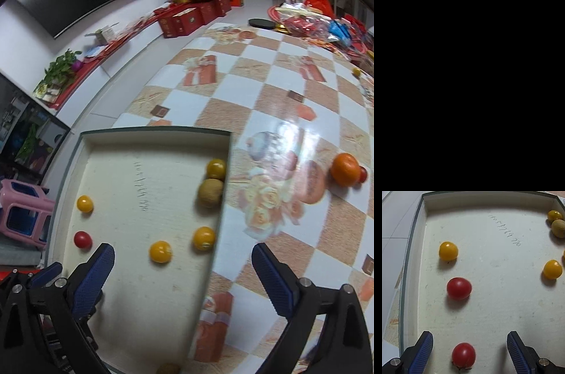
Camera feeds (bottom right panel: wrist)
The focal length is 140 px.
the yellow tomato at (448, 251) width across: 21 millimetres
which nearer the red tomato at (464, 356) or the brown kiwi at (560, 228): the red tomato
